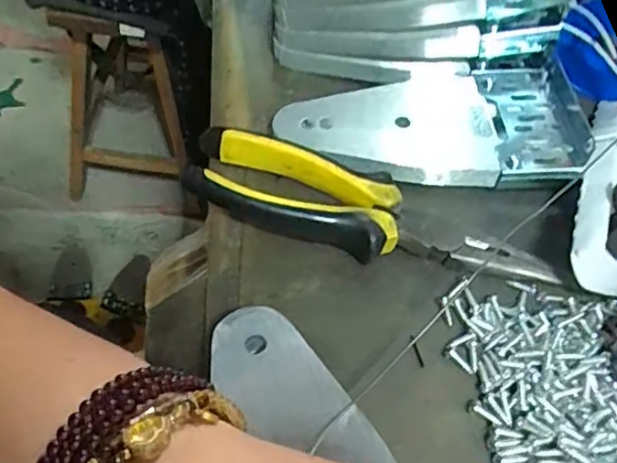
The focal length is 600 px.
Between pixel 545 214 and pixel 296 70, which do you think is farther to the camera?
pixel 296 70

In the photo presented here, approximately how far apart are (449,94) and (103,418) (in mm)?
265

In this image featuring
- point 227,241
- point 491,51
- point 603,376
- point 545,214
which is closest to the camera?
point 603,376

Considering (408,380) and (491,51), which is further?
(491,51)

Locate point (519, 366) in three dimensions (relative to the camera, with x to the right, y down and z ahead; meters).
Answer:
(0.090, 0.057, 0.257)

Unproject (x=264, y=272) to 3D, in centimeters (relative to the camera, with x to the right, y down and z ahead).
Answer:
(-2.0, 1.9, 27.6)

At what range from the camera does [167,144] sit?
1453mm

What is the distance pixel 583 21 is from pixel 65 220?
1.059 meters

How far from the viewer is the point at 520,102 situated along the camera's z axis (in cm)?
34.0

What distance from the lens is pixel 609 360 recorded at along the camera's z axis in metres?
0.256

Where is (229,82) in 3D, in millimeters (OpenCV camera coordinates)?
(-48, -89, 363)

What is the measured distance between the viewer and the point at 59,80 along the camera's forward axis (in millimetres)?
1446

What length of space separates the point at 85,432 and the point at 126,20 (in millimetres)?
834

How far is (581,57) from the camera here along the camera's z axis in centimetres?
37.2

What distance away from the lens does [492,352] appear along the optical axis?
261 mm

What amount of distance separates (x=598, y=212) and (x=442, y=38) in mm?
135

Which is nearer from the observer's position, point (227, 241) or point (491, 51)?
point (227, 241)

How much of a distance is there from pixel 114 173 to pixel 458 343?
103.9 cm

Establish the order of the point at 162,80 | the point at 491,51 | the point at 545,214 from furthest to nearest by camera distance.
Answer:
the point at 162,80 → the point at 491,51 → the point at 545,214

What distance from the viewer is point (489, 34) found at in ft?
1.133

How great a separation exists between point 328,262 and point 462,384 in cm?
8.1

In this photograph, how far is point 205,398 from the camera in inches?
6.66

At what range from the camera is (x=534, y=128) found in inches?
12.99
